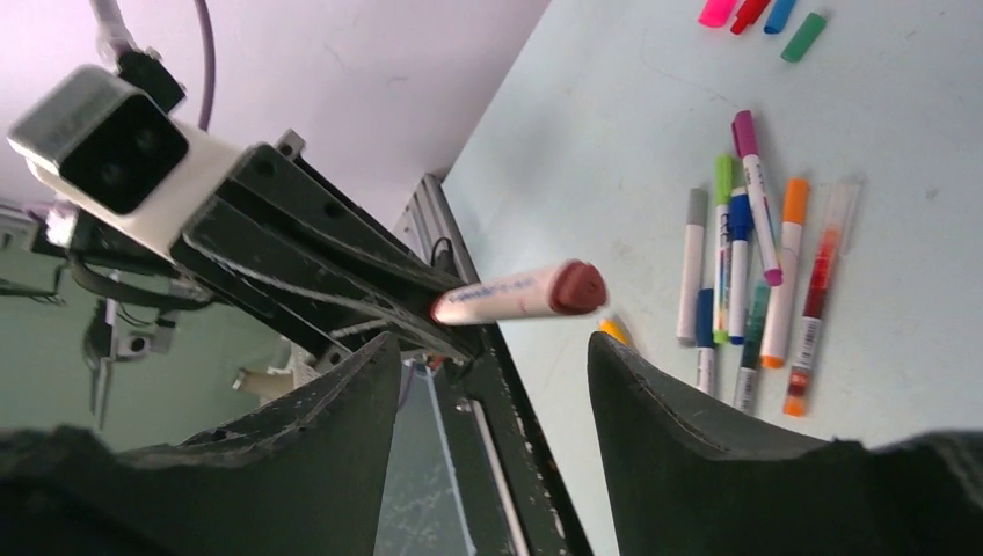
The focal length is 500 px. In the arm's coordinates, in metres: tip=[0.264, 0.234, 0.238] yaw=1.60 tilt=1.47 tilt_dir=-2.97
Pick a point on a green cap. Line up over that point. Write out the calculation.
Green cap: pixel (725, 161)
Spot straight below the gripper: (836, 433)
Error right in the image ≈ -0.009 m
Error up in the image ≈ 0.194 m
Image right, in the arm's axes = (cos(yaw), sin(yaw)) = (cos(1.60), sin(1.60)) = (-0.029, 1.000)
Image up, in the arm's axes = (-sin(yaw), cos(yaw)) = (-1.000, -0.029)
Move = error right × image right + error up × image up = -0.009 × (-0.029, 1.000) + 0.194 × (-1.000, -0.029) = (-0.194, -0.015) m
Goal = tip + move = (0.264, 0.234) + (-0.194, -0.015) = (0.070, 0.219) m
Distance to move = √((-0.194)² + (-0.015)²) = 0.195 m
Already lined up (within 0.02 m)? 0.195 ≥ 0.02, so no
